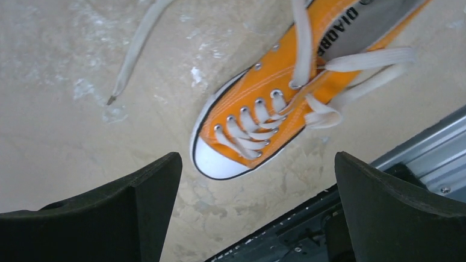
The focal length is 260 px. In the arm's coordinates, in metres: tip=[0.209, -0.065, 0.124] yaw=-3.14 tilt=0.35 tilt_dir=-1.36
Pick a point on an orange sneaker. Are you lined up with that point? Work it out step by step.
Orange sneaker: at (289, 94)
Spot straight below the gripper: (264, 108)
Offset right in the image: about 0.019 m
Offset up in the image: about 0.014 m
Image right, in the arm's axes = (cos(yaw), sin(yaw)) = (cos(-3.14), sin(-3.14)) = (-1.000, -0.002)
Image up, in the arm's axes = (-sin(yaw), cos(yaw)) = (0.002, -1.000)
Move = offset right * image right + offset up * image up = 0.019 * (-1.000, -0.002) + 0.014 * (0.002, -1.000) = (-0.019, -0.014) m
Target = tip + move = (0.209, -0.065) + (-0.019, -0.014) = (0.190, -0.079) m
Length of the move = sqrt((-0.019)^2 + (-0.014)^2) = 0.024 m
Lined up (within 0.02 m)? 0.024 >= 0.02, so no
